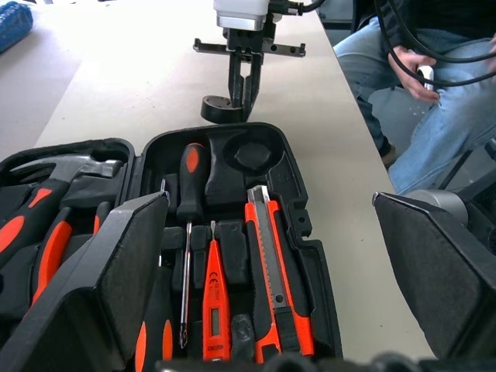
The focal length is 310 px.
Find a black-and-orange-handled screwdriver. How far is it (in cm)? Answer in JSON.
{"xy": [215, 314], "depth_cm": 20.2}
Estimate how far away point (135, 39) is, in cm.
51.5
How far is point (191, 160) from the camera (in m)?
0.284
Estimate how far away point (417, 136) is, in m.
0.833
